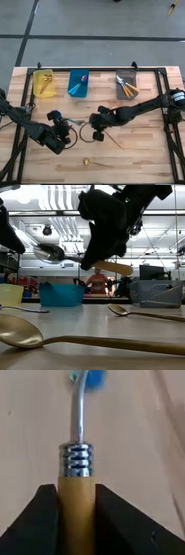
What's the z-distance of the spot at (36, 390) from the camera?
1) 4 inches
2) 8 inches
2

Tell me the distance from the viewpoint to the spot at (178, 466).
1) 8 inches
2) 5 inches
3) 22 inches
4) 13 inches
1

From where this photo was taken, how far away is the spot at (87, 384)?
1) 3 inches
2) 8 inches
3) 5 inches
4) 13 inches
2

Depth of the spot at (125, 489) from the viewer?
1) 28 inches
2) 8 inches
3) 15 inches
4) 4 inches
2

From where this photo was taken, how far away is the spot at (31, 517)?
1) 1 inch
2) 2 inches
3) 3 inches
3

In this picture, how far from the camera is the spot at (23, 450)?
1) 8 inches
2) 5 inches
1

